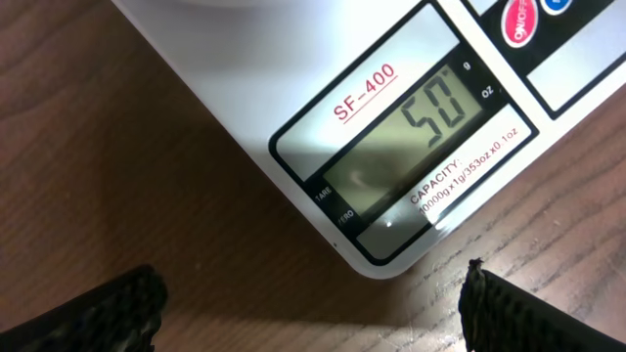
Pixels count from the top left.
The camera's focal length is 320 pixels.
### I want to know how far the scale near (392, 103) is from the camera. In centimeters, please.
9.9 centimeters

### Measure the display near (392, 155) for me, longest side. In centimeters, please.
5.1 centimeters

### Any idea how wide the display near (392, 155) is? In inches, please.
0.8 inches

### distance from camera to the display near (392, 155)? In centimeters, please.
10.1 centimeters

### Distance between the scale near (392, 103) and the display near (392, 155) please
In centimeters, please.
1.6 centimeters

